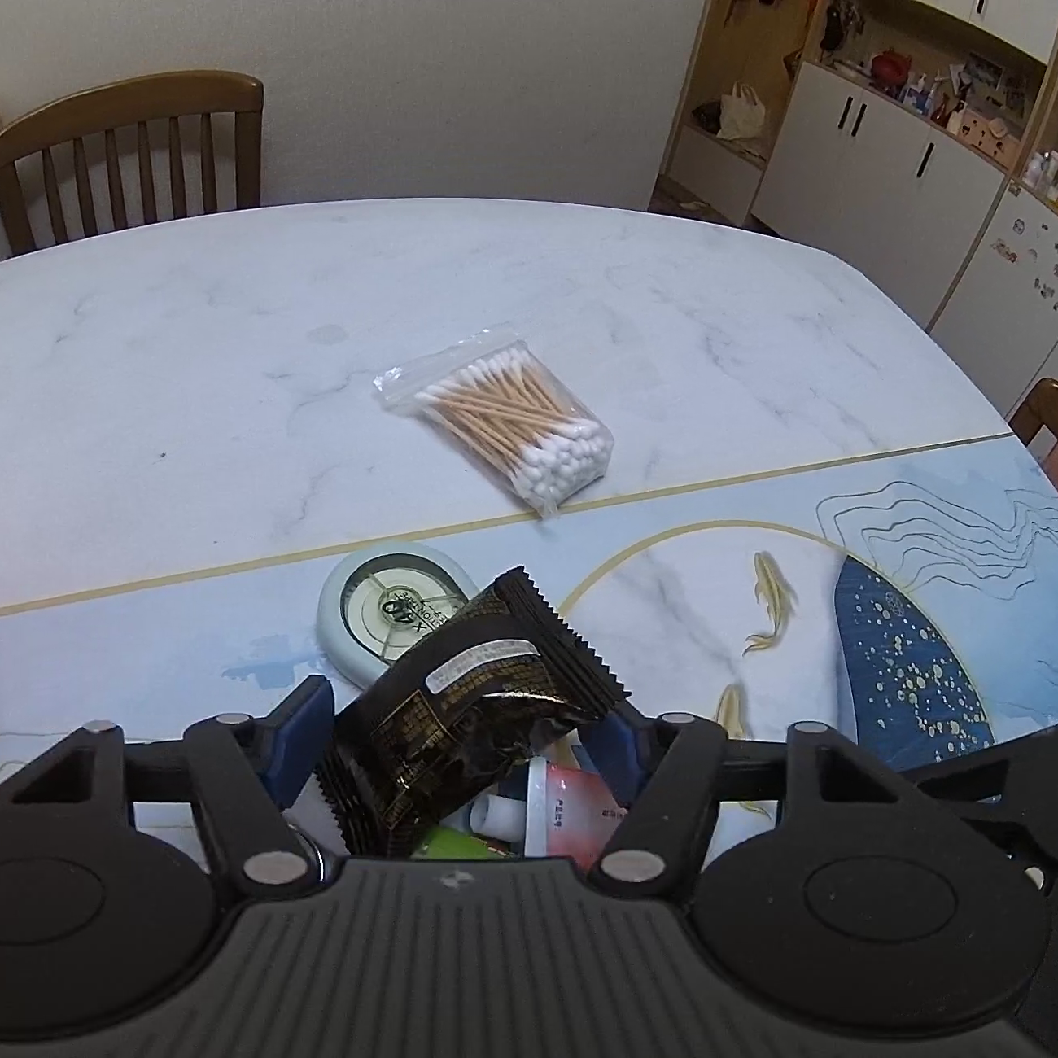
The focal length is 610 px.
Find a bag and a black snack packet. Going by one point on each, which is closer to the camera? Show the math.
Bag: pixel (744, 111), depth: about 201.5 cm
Black snack packet: pixel (500, 681), depth: about 13.5 cm
Depths: 13.5 < 201.5
Answer: black snack packet
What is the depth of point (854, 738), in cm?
19.1
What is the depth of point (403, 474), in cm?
24.2
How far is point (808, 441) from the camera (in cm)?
29.3
